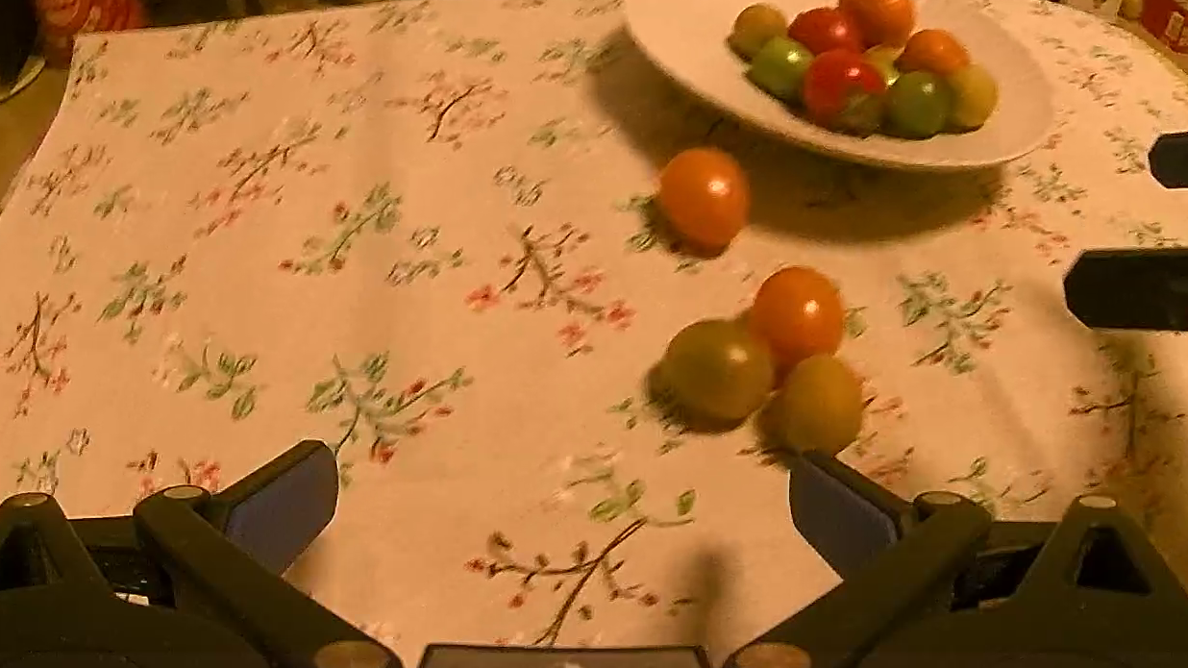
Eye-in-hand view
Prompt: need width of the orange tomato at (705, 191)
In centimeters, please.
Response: 3 centimeters

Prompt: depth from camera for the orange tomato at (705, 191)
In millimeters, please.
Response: 245 millimeters

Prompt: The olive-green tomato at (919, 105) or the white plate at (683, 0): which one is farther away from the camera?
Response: the white plate

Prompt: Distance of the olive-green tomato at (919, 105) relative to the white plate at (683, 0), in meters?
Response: 0.13 meters

